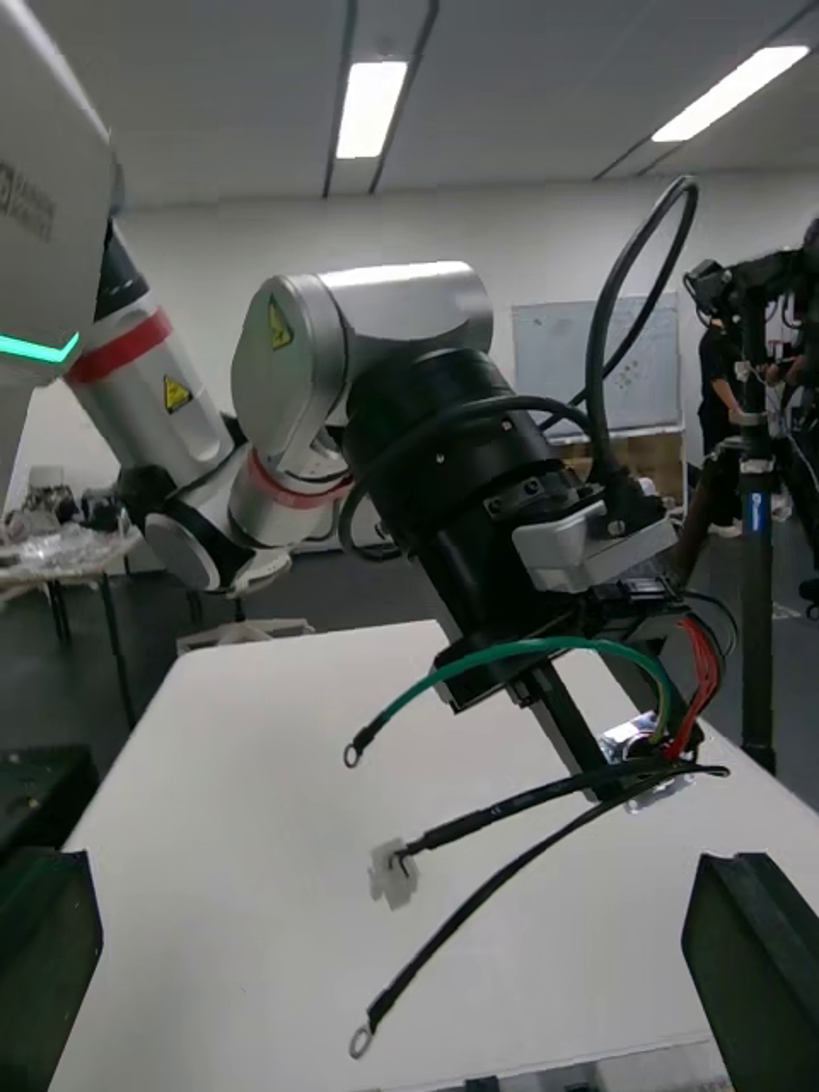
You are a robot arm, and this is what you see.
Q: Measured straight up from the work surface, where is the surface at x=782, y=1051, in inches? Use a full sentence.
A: Relative to the work surface, the height of the surface at x=782, y=1051 is 12.4 in.
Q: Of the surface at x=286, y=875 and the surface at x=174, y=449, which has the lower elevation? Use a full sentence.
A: The one that's lower is the surface at x=286, y=875.
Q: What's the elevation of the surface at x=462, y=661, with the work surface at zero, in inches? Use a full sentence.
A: Relative to the work surface, the height of the surface at x=462, y=661 is 11.5 in.
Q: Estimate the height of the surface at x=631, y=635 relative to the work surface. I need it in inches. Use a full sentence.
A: The surface at x=631, y=635 is 11.5 in above the work surface.
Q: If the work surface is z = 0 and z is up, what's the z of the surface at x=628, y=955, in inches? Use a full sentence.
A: The surface at x=628, y=955 is 0.0 in above the work surface.
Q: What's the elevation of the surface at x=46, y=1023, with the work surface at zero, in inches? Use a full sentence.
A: Measured up from the work surface, the surface at x=46, y=1023 is at 12.7 in.
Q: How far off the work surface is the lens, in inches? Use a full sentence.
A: The lens's height over the work surface is 15.5 in.
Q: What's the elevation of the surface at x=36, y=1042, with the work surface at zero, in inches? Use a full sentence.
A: Measured up from the work surface, the surface at x=36, y=1042 is at 12.6 in.
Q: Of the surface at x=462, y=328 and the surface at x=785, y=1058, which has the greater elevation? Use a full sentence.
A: The one that's higher is the surface at x=462, y=328.
